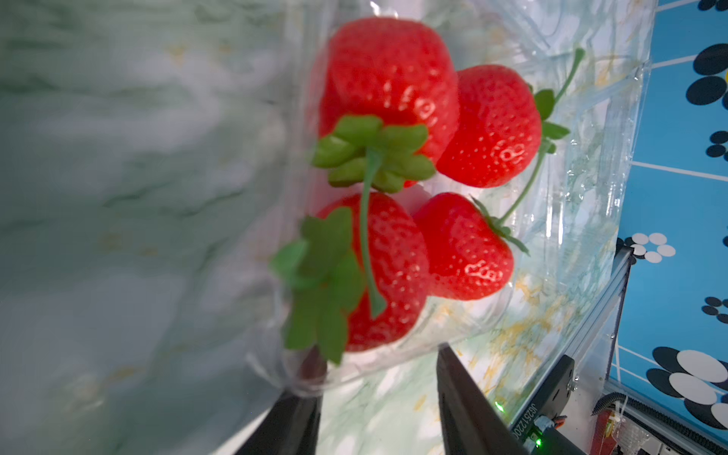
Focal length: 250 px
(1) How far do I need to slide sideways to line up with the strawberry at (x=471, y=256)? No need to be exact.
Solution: 3 cm right
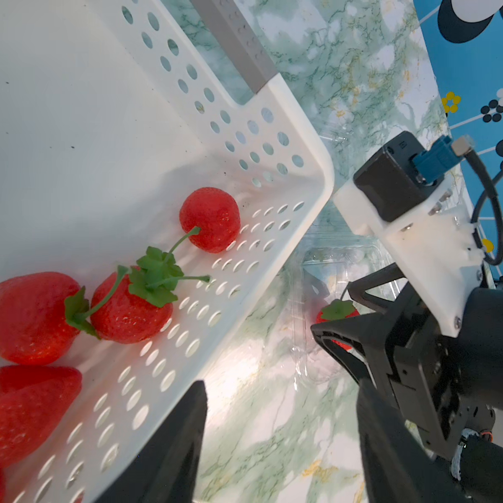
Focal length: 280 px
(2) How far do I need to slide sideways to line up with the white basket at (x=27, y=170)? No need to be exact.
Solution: 13 cm left
